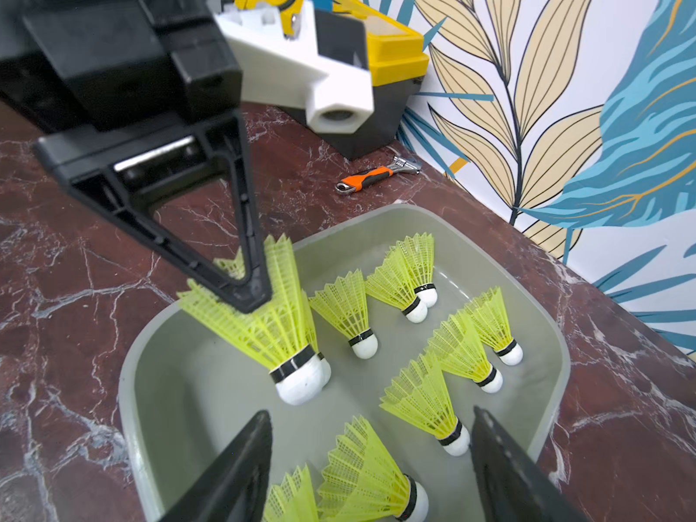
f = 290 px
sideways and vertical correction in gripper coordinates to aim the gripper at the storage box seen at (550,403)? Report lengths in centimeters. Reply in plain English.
The alignment correction needed for the storage box seen at (550,403) in the end effector's frame is 15.6 cm right and 13.3 cm down.

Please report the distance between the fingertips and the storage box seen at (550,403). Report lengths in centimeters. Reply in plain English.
The storage box seen at (550,403) sits 23.5 cm from the gripper's fingertips.

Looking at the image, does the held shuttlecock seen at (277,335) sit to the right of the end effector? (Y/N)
N.

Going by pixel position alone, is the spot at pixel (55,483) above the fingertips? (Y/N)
N.

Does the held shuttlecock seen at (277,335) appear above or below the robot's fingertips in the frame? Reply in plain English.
The held shuttlecock seen at (277,335) appears above the robot's fingertips in the frame.

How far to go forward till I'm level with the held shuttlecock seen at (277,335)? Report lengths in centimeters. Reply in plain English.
The held shuttlecock seen at (277,335) lies ahead of the gripper tips, along the gripper axis, by 5.8 cm.

